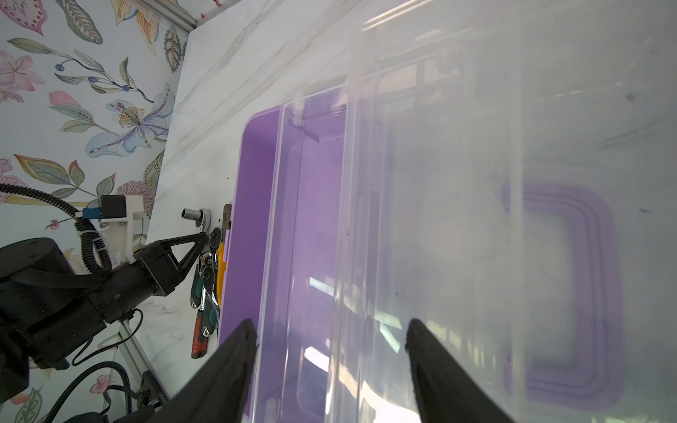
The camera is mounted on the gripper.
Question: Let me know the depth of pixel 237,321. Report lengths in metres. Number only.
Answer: 0.235

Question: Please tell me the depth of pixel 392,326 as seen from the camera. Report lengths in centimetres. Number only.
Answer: 21.0

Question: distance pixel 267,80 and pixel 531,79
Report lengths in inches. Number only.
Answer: 13.1

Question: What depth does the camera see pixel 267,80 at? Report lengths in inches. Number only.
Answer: 14.8

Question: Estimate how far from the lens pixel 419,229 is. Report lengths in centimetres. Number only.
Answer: 20.9

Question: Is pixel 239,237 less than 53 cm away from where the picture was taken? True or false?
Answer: True.

